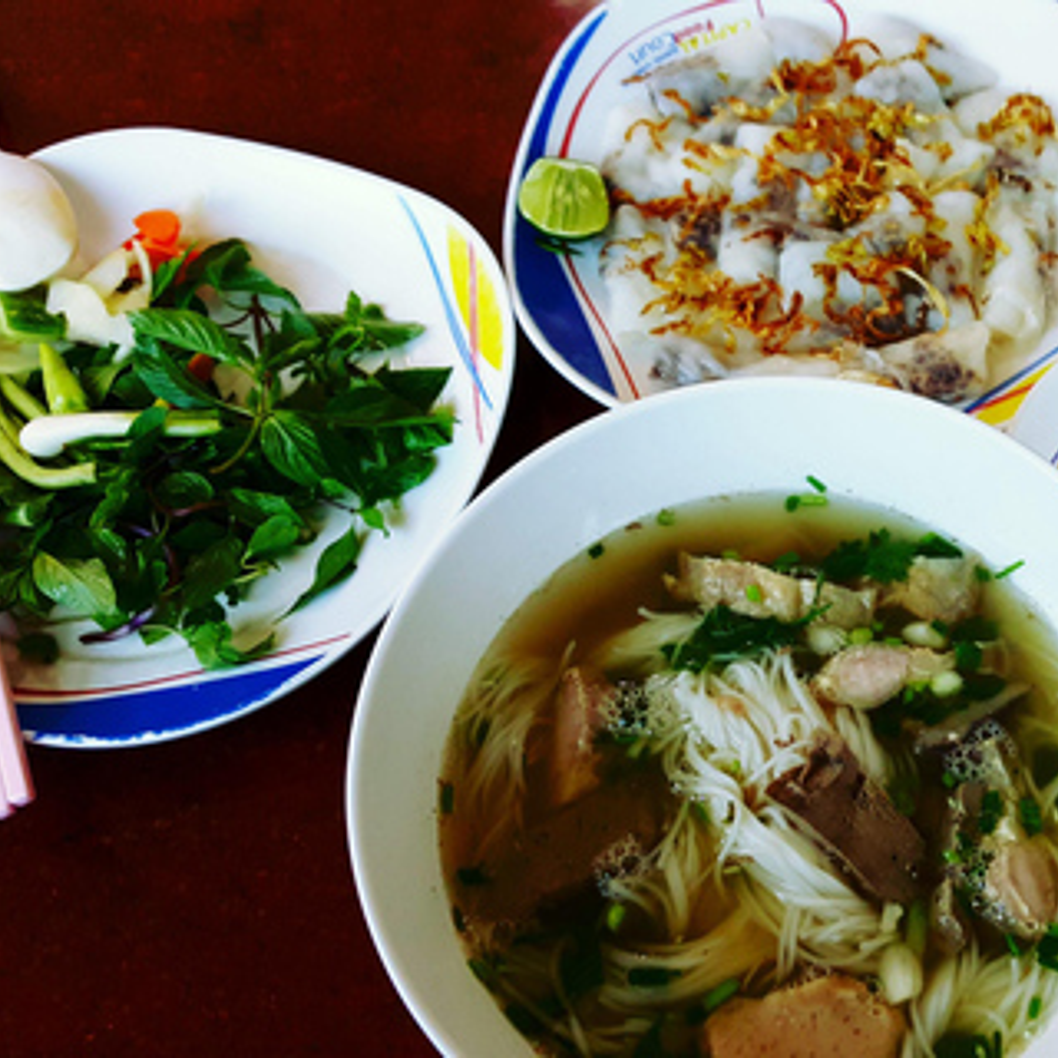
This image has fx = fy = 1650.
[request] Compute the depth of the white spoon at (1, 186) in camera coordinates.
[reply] ~65.5 cm.
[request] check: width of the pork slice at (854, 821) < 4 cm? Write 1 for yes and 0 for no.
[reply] 1
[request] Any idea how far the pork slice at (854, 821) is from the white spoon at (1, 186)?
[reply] ~41.4 cm.
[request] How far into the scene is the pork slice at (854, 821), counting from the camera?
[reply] ~53.0 cm.
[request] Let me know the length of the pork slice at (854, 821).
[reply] ~5.7 cm.
